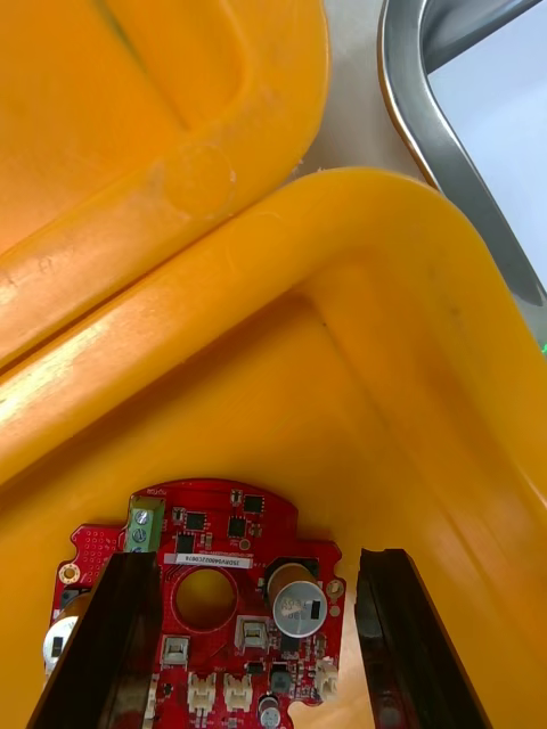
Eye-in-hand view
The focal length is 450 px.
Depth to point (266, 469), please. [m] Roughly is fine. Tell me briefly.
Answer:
The camera is separated from point (266, 469) by 0.15 m.
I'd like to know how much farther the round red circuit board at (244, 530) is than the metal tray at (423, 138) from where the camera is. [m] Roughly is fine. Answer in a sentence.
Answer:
Behind the metal tray at (423, 138), at a greater camera distance, sits the round red circuit board at (244, 530), by 0.03 m.
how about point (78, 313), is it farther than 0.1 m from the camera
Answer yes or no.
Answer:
No
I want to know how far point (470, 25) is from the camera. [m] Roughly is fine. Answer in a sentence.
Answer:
In this image, the depth of point (470, 25) is roughly 0.14 m.
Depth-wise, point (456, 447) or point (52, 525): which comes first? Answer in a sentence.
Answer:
For point (456, 447) versus point (52, 525), closer to the camera is point (456, 447).
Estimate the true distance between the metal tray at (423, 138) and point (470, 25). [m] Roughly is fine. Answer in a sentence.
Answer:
The segment joining the metal tray at (423, 138) and point (470, 25) has a length of 0.06 m.
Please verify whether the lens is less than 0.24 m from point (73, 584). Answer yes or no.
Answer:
Yes
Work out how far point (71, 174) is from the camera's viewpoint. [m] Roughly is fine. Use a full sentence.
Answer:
The distance between the camera and point (71, 174) comes out to 0.13 m.
